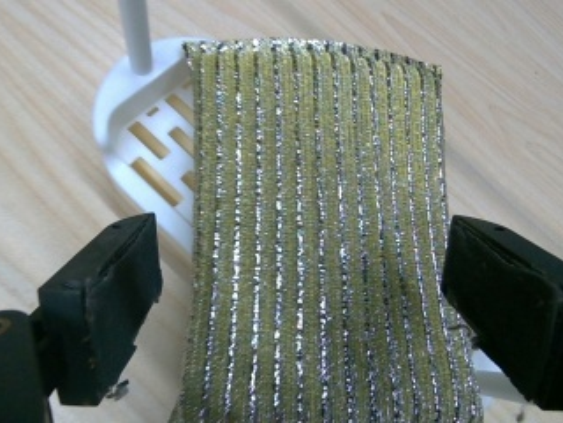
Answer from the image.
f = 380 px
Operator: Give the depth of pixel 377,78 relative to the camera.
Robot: Around 0.128m
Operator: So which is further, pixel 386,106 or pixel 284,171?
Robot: Pixel 386,106
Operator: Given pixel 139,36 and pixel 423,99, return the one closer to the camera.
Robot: Pixel 139,36
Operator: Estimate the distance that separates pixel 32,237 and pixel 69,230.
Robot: Around 0.012m
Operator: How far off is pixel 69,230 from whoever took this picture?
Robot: Around 0.134m
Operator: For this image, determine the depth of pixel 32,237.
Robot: Around 0.130m
